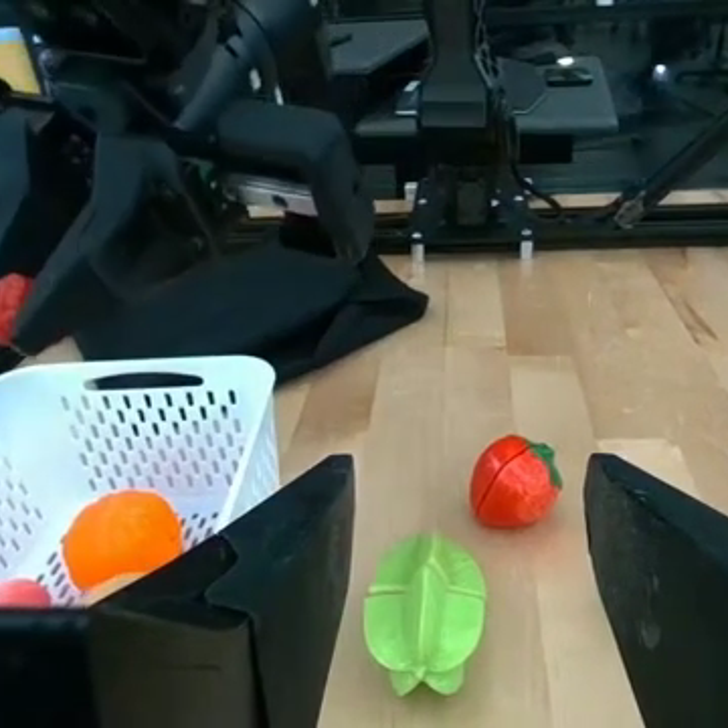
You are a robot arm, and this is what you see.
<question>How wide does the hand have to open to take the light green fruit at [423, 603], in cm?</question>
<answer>approx. 4.7 cm</answer>
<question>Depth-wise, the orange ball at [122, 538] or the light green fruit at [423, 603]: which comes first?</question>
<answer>the light green fruit</answer>
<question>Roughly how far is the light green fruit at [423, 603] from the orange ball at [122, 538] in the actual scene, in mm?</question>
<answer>approx. 141 mm</answer>
